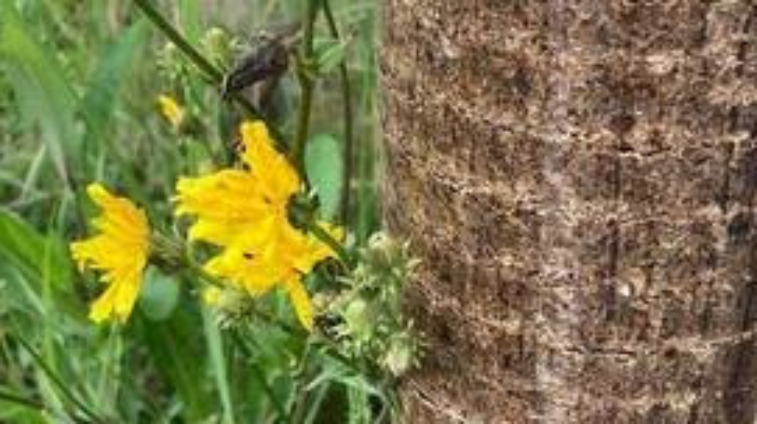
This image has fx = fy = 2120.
Judging from the image, the yellow flower at (255, 221) is about 4.2 cm long.
The distance from the camera to the yellow flower at (255, 221) comes out to 42.1 cm.
In this image, the depth of the cylindrical sawdust log at (613, 258) is roughly 41.1 cm.
